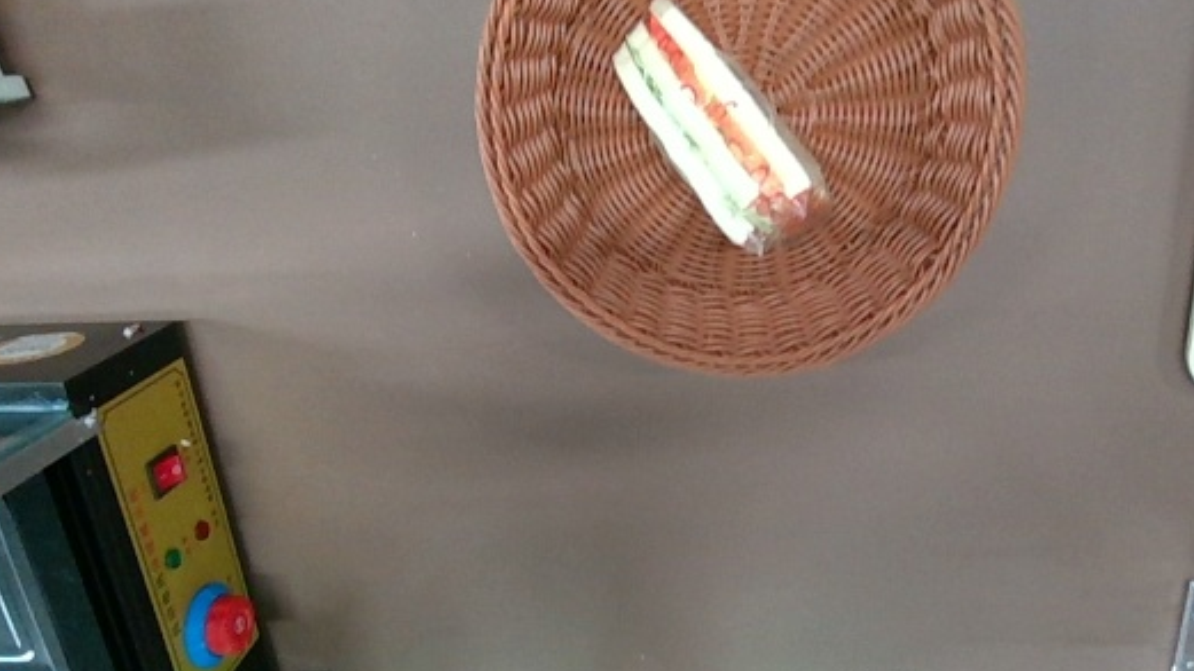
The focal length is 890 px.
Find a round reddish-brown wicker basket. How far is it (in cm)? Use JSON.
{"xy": [899, 101], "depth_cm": 50.6}
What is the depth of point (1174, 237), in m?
0.540
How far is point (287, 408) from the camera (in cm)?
62.3
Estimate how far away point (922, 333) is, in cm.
57.3
